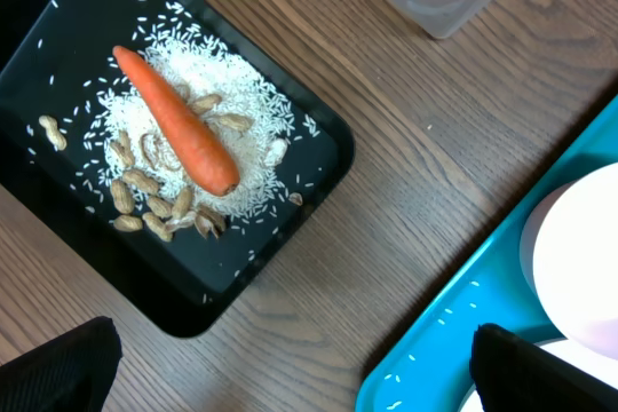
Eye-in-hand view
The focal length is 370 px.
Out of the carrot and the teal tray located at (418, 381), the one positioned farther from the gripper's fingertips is the teal tray.
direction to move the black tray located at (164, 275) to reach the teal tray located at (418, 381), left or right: right
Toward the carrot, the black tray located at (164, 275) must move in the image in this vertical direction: up.
